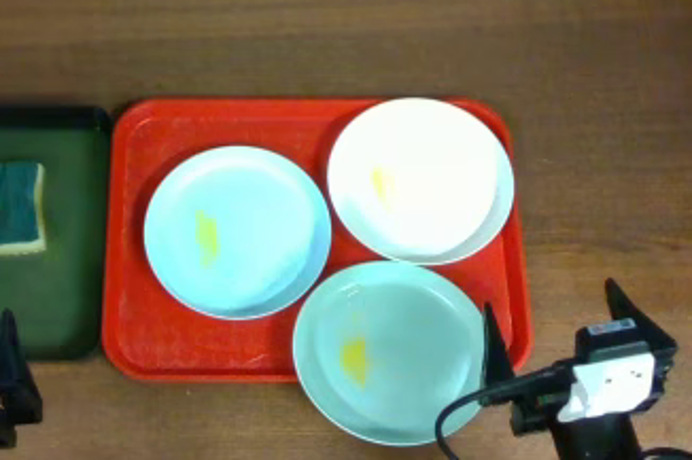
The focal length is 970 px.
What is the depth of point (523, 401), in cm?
70.3
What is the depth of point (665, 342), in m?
0.707
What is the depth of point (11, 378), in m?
0.702
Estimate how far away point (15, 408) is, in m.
0.728
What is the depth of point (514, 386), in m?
0.706
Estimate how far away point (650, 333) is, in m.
0.715
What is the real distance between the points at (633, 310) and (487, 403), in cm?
13.1
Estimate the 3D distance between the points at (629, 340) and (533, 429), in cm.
10.5
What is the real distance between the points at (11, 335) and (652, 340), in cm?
48.3
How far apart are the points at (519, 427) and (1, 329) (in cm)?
39.9
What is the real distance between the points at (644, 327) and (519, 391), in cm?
10.6
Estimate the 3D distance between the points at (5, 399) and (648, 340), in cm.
47.6
